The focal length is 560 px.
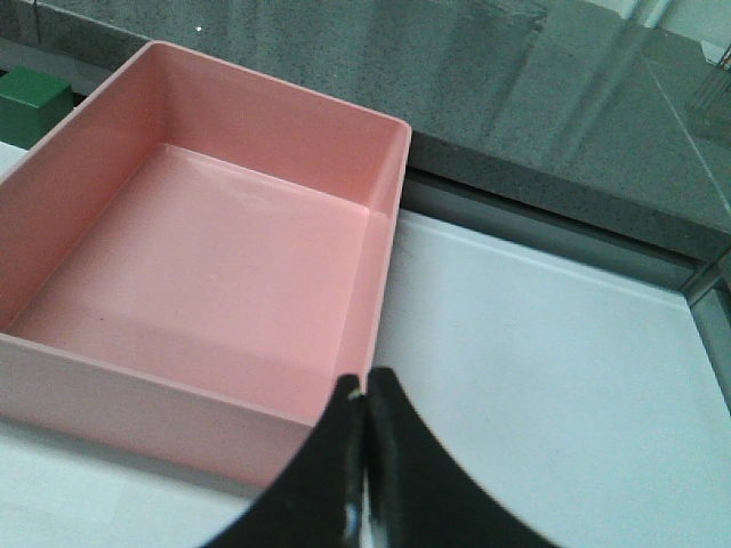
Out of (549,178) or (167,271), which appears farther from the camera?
(549,178)

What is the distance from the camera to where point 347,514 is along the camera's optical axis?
0.220 ft

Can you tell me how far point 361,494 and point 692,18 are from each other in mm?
1206

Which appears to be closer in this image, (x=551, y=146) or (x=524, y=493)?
(x=524, y=493)

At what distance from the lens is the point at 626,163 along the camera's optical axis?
0.596 meters

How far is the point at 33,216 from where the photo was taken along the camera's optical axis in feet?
1.217

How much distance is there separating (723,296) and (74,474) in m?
0.600

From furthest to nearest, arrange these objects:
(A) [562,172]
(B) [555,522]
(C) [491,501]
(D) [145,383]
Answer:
(A) [562,172] → (B) [555,522] → (D) [145,383] → (C) [491,501]

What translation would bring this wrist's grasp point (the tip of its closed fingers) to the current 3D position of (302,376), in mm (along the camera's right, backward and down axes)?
(-47, -295, 53)

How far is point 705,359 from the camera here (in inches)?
22.01

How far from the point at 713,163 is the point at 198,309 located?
0.601 metres

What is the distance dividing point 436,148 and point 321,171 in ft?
0.372

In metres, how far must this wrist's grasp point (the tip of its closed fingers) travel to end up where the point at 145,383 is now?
0.195

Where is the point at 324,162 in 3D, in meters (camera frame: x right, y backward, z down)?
(-0.036, -0.542, -0.095)

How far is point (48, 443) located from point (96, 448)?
0.027 metres

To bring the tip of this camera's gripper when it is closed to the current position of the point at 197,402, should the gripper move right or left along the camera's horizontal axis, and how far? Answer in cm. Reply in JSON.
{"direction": "left", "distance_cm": 8.5}

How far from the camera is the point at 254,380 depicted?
39.8cm

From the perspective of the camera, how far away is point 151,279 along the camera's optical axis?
0.434 meters

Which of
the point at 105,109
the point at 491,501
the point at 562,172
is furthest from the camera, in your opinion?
the point at 562,172

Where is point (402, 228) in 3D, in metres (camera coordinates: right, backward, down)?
(0.041, -0.569, -0.032)

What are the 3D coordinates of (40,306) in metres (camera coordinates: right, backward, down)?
(-0.222, -0.391, 0.032)

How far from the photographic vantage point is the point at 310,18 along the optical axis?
0.635 metres

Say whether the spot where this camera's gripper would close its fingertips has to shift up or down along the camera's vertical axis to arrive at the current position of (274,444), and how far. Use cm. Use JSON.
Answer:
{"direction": "down", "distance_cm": 6.6}

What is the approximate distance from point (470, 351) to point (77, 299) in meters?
0.308

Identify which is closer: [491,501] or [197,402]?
[491,501]

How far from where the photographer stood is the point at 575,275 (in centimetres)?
59.4

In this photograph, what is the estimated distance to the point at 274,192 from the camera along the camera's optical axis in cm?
54.7
